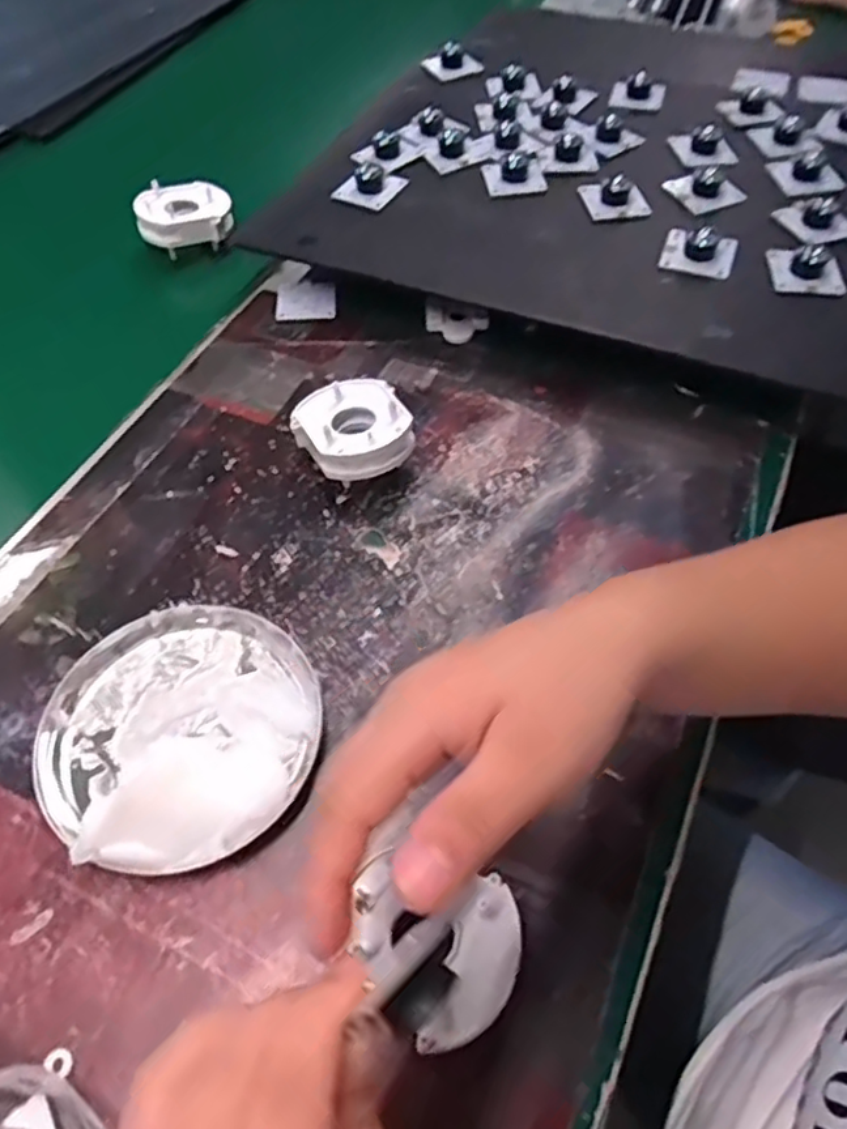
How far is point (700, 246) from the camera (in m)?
0.496
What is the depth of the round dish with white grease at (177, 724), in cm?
35.8
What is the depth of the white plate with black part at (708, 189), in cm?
55.3
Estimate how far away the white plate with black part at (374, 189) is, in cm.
56.6
